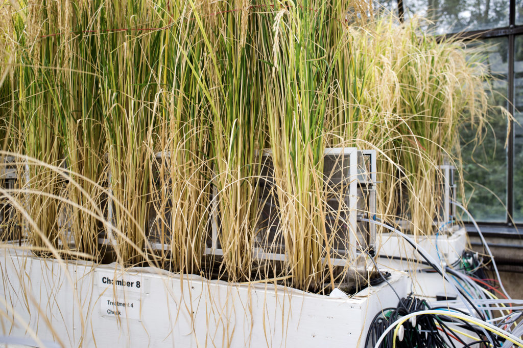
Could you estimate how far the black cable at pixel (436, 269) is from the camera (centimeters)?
187
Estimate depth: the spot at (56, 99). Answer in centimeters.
194
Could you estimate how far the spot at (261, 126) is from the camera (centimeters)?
183
